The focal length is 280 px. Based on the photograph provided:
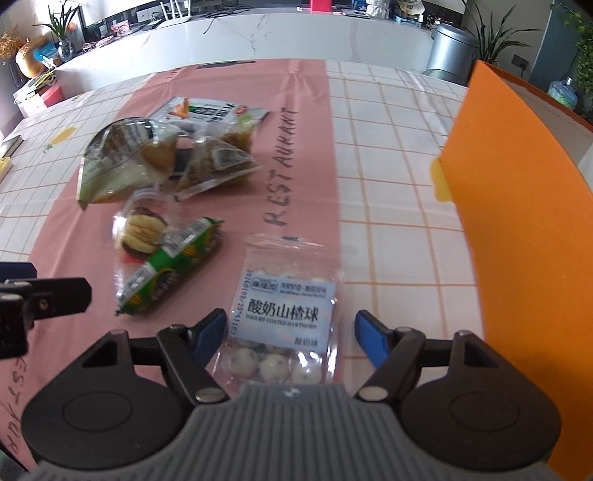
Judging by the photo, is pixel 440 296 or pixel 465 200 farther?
pixel 465 200

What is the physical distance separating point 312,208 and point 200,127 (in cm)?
15.2

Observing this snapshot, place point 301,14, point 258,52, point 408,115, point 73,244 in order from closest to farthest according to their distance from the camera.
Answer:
point 73,244 < point 408,115 < point 301,14 < point 258,52

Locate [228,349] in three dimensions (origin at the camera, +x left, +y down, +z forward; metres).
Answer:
(0.032, 0.049, 0.128)

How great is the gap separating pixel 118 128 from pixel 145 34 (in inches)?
64.37

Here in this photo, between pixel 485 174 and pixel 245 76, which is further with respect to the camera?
pixel 245 76

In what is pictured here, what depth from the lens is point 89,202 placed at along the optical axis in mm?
158

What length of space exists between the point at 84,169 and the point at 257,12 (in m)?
1.569

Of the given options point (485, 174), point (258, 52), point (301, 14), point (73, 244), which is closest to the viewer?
point (485, 174)

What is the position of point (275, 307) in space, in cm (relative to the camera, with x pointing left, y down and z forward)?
(0.9, 2.9, 13.4)

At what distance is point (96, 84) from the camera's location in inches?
50.17

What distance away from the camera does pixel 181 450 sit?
0.038 metres

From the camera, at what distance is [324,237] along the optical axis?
193 mm

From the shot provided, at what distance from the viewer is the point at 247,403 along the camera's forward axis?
5.3 centimetres

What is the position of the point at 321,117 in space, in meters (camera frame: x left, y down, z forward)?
(-0.031, -0.142, 0.275)

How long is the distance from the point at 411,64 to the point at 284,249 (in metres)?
1.697

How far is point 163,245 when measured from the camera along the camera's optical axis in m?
0.162

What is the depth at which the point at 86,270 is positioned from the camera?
17.5cm

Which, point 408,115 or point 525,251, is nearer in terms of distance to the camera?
point 525,251

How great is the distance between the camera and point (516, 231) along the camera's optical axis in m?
0.130

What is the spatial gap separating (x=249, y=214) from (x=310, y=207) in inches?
1.80

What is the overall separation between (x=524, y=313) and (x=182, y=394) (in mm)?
171

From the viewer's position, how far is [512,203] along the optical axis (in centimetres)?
13.5
